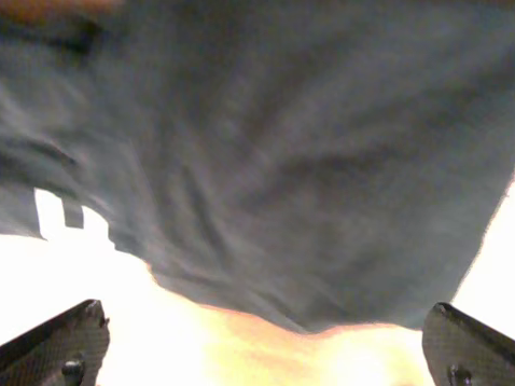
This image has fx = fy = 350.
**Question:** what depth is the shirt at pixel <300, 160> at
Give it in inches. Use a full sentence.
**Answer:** The distance between the lens and the shirt at pixel <300, 160> is 8.9 inches.

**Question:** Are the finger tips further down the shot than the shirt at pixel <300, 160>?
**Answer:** Yes.

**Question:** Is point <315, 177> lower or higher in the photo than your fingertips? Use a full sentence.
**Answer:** In the photo, point <315, 177> appears higher than the fingertips.

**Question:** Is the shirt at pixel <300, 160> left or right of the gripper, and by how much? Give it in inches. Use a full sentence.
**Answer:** The side offset from the fingertips to the shirt at pixel <300, 160> works out to 0.8 inches right.

